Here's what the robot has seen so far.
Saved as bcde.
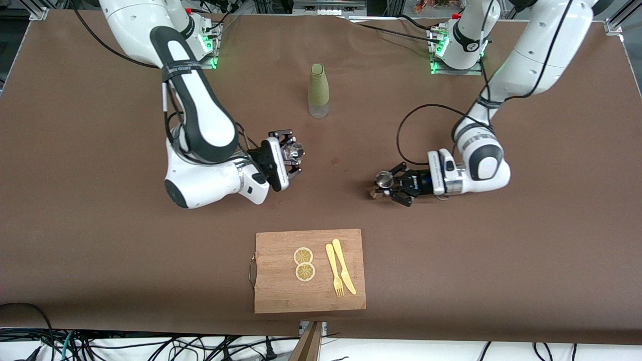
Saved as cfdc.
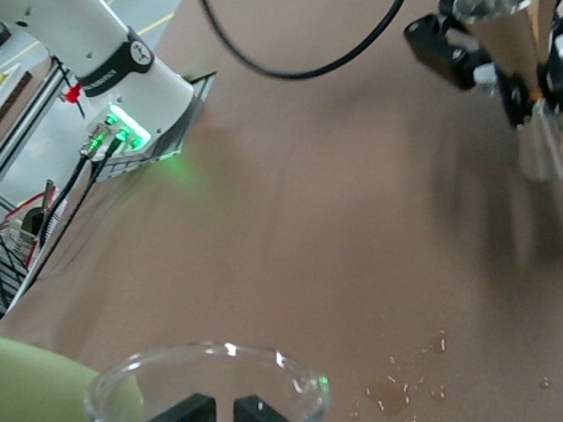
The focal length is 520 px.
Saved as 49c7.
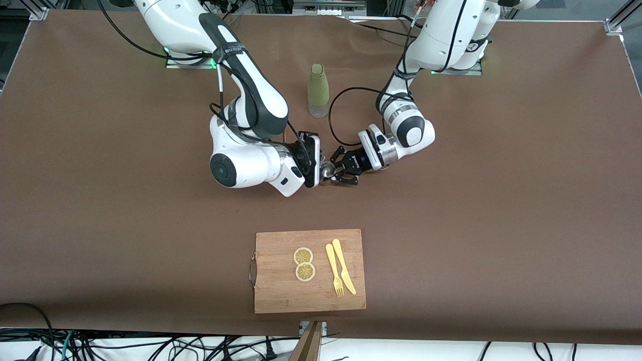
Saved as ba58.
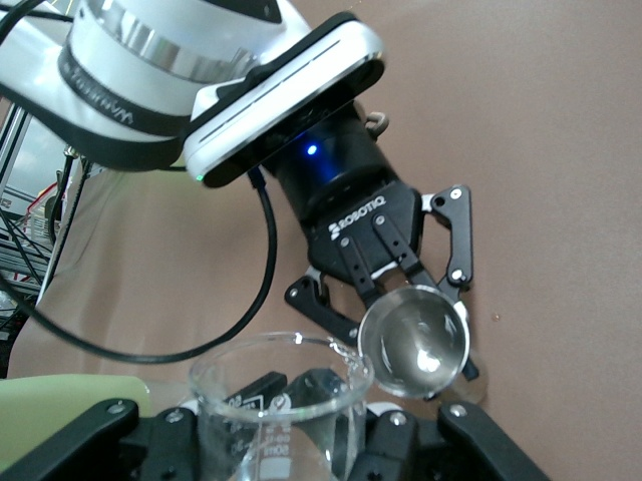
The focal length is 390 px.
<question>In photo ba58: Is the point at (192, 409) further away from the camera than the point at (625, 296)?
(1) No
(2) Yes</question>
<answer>1</answer>
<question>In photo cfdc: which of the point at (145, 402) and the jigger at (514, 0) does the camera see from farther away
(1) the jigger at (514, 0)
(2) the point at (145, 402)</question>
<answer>1</answer>
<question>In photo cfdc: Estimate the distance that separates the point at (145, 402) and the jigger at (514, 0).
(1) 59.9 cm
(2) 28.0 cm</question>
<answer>2</answer>
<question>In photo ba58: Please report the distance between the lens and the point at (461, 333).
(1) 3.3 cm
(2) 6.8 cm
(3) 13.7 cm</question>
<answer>3</answer>
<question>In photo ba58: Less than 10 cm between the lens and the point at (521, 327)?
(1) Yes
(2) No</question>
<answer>2</answer>
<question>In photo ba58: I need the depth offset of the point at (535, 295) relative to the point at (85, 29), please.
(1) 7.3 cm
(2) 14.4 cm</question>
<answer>1</answer>
